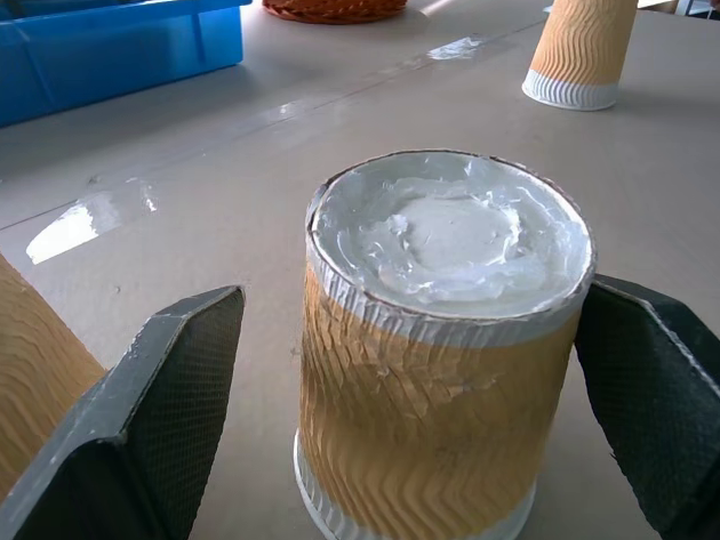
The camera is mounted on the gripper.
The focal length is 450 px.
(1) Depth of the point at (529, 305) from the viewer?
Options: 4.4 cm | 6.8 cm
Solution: 6.8 cm
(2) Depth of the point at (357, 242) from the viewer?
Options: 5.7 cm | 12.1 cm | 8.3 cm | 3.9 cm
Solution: 8.3 cm
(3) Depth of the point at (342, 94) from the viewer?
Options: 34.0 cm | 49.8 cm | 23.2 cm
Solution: 34.0 cm
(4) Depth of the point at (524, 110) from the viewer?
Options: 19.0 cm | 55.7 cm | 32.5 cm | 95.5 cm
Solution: 32.5 cm
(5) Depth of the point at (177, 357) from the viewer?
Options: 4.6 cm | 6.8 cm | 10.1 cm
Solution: 6.8 cm
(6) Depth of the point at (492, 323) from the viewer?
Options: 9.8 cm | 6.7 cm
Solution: 6.7 cm
